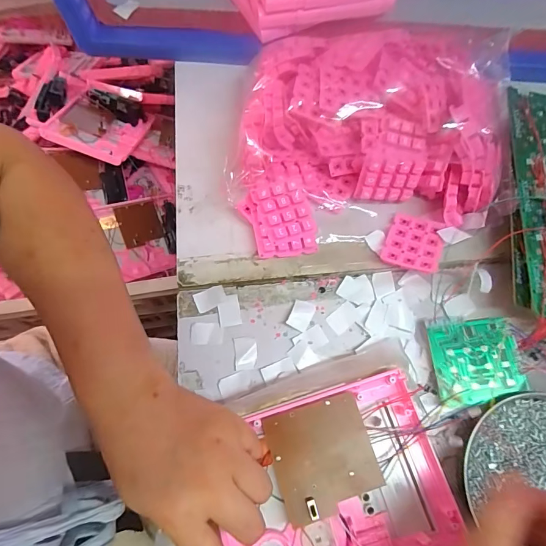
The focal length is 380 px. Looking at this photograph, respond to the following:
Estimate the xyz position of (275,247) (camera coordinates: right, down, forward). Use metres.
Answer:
(0.002, -0.024, 0.349)

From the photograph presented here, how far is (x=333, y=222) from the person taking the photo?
382 millimetres

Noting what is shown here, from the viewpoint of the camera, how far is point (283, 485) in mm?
270

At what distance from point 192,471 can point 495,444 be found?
0.806 feet

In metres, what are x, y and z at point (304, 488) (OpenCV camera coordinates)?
(0.022, 0.154, 0.268)

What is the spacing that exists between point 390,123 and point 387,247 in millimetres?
118

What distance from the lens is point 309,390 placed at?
295 mm

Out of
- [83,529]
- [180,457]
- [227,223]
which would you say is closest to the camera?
[180,457]

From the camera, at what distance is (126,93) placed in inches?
27.26

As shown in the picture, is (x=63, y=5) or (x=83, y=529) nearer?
(x=83, y=529)

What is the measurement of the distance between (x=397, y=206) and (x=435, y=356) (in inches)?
6.05

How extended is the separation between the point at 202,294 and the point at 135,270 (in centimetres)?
34.2

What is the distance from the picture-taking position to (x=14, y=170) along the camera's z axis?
0.278 metres

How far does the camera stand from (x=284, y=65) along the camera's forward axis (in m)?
0.359

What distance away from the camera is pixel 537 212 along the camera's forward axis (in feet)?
1.090

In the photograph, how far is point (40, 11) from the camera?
912mm

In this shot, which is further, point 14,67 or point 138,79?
point 14,67

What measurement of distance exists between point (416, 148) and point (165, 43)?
1.054 feet

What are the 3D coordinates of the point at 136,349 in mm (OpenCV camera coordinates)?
(-98, 55, 271)

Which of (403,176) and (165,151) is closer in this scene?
(403,176)

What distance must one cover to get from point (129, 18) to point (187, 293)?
36.1cm

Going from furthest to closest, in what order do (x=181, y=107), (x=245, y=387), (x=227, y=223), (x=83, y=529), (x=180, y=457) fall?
1. (x=181, y=107)
2. (x=227, y=223)
3. (x=245, y=387)
4. (x=83, y=529)
5. (x=180, y=457)

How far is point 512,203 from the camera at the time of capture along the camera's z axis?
33.5 cm
